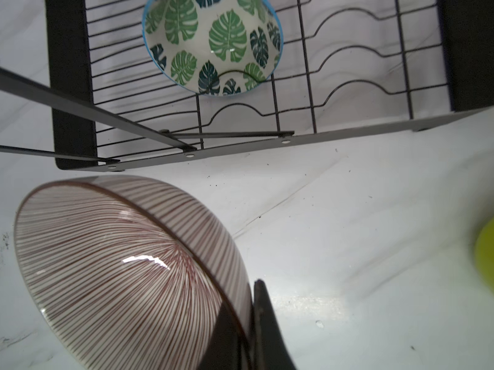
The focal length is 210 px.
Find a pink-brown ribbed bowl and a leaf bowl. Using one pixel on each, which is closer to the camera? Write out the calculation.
Pink-brown ribbed bowl: at (130, 261), depth: about 12.6 cm
Leaf bowl: at (214, 43), depth: about 22.0 cm
Depths: 12.6 < 22.0
Closer: pink-brown ribbed bowl
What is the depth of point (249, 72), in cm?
23.0
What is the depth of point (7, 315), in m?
0.34
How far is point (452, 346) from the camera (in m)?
0.21
